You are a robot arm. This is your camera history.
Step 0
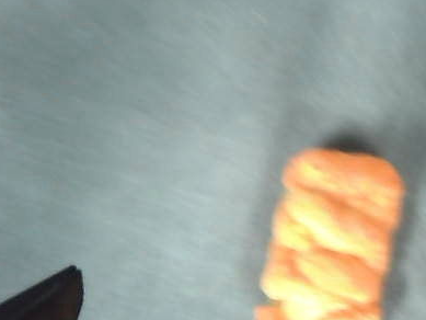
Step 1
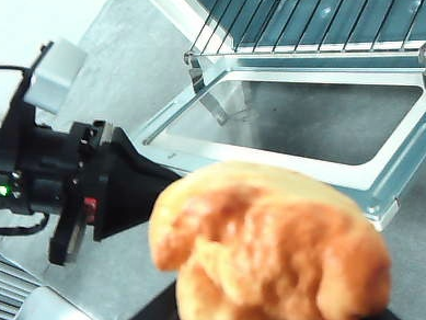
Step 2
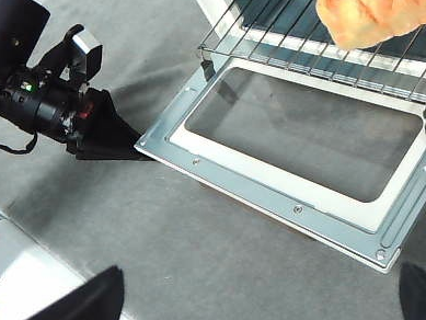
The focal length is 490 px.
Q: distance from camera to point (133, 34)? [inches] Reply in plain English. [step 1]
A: It's about 31.4 inches away.
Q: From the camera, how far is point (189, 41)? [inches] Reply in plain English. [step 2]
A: 25.3 inches.
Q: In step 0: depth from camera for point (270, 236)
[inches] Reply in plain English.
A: Depth: 10.5 inches.
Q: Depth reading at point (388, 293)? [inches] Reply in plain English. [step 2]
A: 13.9 inches.
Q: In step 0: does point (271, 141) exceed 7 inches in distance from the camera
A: Yep.
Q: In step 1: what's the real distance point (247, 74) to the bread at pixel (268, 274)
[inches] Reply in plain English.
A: They're about 17.4 inches apart.
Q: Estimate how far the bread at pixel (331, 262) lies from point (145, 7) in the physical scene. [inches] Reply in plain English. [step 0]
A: I'd say 7.5 inches.
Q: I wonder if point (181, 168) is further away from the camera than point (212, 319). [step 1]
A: Yep.
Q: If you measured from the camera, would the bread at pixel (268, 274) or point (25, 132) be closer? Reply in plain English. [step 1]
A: The bread at pixel (268, 274) is nearer the lens.
